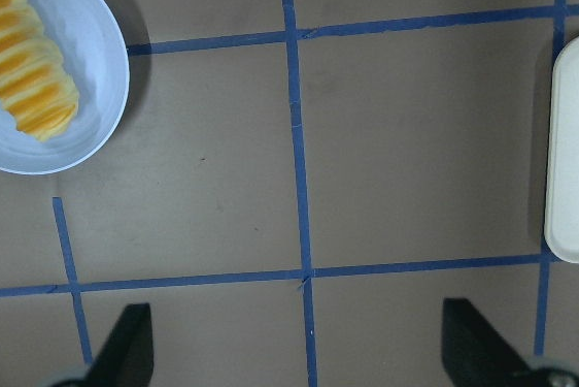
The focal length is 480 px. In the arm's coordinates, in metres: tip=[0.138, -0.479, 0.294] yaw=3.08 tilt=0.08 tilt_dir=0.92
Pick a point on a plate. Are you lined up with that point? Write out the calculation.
Plate: at (78, 21)
Going straight down, the gripper lands at: (285, 143)
Offset right in the picture ≈ -0.189 m
Offset up in the picture ≈ 0.119 m
Picture right, in the arm's axes = (cos(yaw), sin(yaw)) = (cos(3.08), sin(3.08)) = (-0.998, 0.062)
Picture up, in the arm's axes = (-sin(yaw), cos(yaw)) = (-0.062, -0.998)
Move = offset right × picture right + offset up × picture up = -0.189 × (-0.998, 0.062) + 0.119 × (-0.062, -0.998) = (0.181, -0.130) m
Goal = tip + move = (0.138, -0.479) + (0.181, -0.130) = (0.319, -0.609) m
Distance to move = √(0.181² + (-0.130)²) = 0.223 m
Lined up (within 0.02 m)? 0.223 ≥ 0.02, so no
